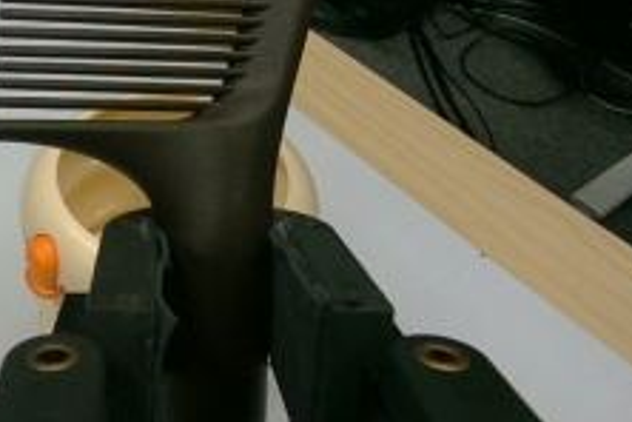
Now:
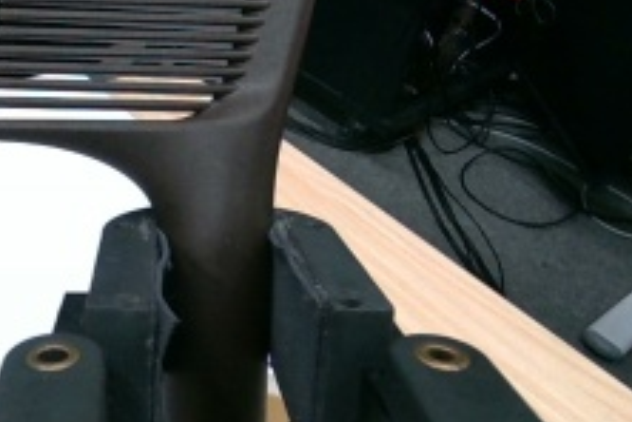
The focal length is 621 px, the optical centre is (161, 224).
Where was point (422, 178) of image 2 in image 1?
[423, 62]
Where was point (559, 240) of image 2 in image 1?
[553, 117]
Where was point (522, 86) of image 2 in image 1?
out of view
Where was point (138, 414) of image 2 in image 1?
on the gripper
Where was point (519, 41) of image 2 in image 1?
out of view
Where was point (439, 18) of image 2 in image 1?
out of view
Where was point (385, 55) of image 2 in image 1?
out of view
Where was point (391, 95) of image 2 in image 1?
out of view
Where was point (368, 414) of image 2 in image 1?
on the gripper
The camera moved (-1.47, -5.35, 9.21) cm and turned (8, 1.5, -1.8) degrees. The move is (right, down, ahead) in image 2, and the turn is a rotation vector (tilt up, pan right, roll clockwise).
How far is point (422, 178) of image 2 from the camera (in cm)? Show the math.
Match in image 1: (423, 62)
Lens distortion: small
Without the rotation = (423, 62) rotated by (-8, -1.5, 1.8) degrees = (401, 161)
Parallax in x = 401 - 422 = -21 px
Pixels from centre = 401 - 161 = 240 px
Depth = (focal length * move right - pixels from centre * move ahead) / parallax = (621 * (-1.47) - 240 * 9.21) / (-21) = (-912.87 - 2210.4) / (-21) = -3123.27 / (-21) = 148.7 cm
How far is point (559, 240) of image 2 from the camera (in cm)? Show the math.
Match in image 1: (553, 117)
Lens distortion: small
Without the rotation = (553, 117) rotated by (-8, -1.5, 1.8) degrees = (528, 217)
Parallax in x = 528 - 559 = -31 px
Pixels from centre = 528 - 161 = 367 px
Depth = (focal length * move right - pixels from centre * move ahead) / parallax = (621 * (-1.47) - 367 * 9.21) / (-31) = (-912.87 - 3380.07) / (-31) = -4292.94 / (-31) = 138.5 cm
